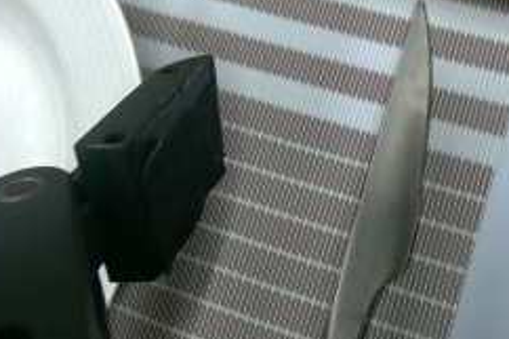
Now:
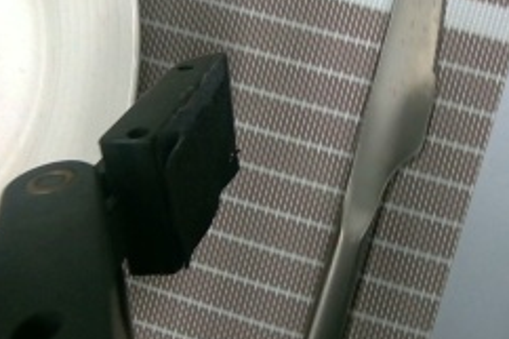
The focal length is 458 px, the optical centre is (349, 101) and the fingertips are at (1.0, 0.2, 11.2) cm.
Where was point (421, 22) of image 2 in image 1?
[406, 144]
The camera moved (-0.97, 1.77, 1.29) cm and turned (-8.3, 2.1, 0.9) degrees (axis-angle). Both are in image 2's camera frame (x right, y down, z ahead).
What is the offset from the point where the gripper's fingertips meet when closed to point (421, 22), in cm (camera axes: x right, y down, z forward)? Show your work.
Same point in image 1: (406, 144)
Lens distortion: small
Without the rotation = (406, 144) rotated by (8.3, -2.1, -0.9) degrees = (389, 77)
Shift in y = 77 - 22 = 55 px
Pixels from centre = 77 - 101 = -24 px
Depth = (focal length * move down - pixels from centre * move ahead) / shift = (458 * 1.77 - (-24) * 1.29) / 55 = (810.66 - (-30.96)) / 55 = 841.62 / 55 = 15.3 cm
Right of the camera = (x - centre x) * depth / focal length = (421 - 349) * 15.3 / 458 = 2.4 cm
Down from the camera = (y - centre y) * depth / focal length = (22 - 101) * 15.3 / 458 = -2.6 cm
From the fingertips = (right, down, depth) - fingertips = (2.4, -2.6, 15.3) - (1.0, 0.2, 11.2) = (1.4, -2.8, 4.1) cm
Would closing now pinch that exact spot? no
